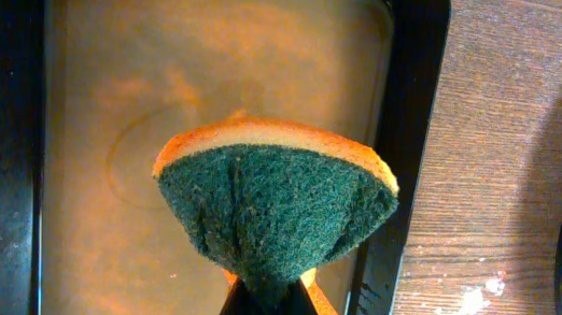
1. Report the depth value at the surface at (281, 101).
7.3in.
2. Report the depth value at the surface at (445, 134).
8.0in.
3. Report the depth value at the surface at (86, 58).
6.6in.
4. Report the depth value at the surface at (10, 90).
5.9in.
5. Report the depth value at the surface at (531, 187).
8.5in.
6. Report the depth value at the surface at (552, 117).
8.3in.
